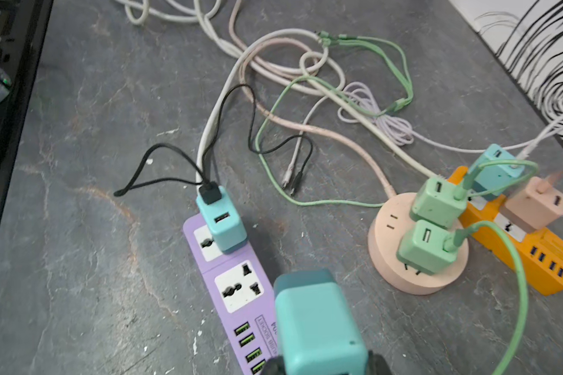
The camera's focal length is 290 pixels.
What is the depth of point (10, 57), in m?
0.370
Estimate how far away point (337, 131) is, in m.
0.390
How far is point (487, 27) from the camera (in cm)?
56.6
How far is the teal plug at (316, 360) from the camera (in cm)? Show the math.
Physical size ~ 2.3 cm
Opposite edges: (284, 365), (367, 354)
Size in pixels = sqrt((367 - 284)**2 + (365 - 354)**2) = 84 px
Depth = focal length * physical size / size in pixels = 290 * 2.3 / 84 = 7.9 cm
